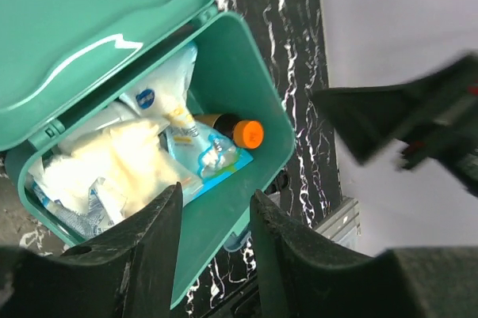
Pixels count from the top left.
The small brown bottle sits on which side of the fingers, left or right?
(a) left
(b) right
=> (b) right
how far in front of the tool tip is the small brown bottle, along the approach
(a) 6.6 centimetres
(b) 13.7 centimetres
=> (b) 13.7 centimetres
